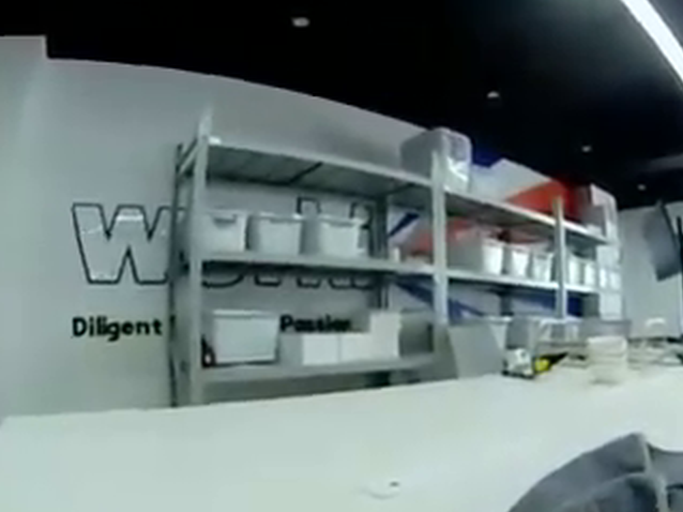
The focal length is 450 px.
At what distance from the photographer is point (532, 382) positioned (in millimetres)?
1186

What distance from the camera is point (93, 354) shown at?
2208mm

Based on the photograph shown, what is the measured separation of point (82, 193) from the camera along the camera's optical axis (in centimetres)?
227.8

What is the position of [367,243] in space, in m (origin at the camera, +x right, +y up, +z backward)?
(0.186, 0.095, -3.329)

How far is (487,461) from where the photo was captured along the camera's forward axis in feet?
1.644

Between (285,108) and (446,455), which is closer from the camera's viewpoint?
(446,455)

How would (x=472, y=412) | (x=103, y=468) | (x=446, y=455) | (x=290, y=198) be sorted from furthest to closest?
(x=290, y=198) > (x=472, y=412) > (x=446, y=455) > (x=103, y=468)

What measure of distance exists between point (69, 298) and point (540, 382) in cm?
229.9

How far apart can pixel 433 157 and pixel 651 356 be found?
182.7 cm

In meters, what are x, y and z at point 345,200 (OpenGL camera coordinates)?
(0.029, 0.398, -3.232)

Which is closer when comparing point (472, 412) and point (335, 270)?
point (472, 412)

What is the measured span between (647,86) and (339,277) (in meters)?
2.965

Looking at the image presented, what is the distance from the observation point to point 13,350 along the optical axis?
1942 mm

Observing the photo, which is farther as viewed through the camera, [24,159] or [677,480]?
[24,159]

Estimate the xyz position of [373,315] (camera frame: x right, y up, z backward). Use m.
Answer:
(0.195, -0.363, -2.747)

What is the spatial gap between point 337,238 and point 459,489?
2117 millimetres

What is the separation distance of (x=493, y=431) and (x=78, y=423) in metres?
0.730

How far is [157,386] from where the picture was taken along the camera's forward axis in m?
2.364

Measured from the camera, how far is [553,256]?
3.604 m

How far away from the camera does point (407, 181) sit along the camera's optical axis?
9.282 feet

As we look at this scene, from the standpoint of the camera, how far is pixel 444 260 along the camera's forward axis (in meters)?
2.753

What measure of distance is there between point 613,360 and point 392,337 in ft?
5.814

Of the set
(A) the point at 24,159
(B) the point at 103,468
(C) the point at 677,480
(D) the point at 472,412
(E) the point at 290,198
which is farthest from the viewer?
(E) the point at 290,198
